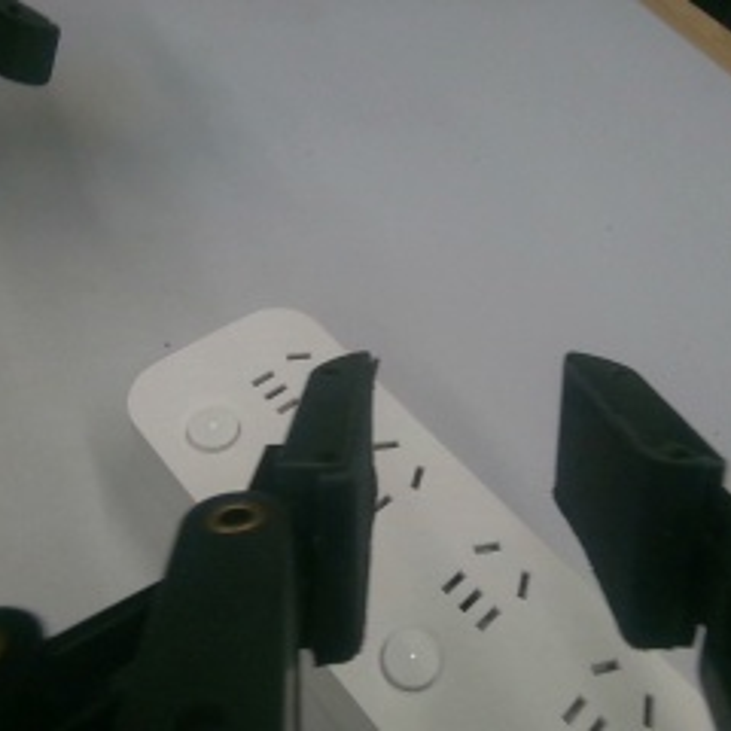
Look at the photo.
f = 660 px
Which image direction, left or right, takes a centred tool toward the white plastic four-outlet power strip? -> right
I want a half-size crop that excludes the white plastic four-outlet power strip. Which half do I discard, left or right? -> right
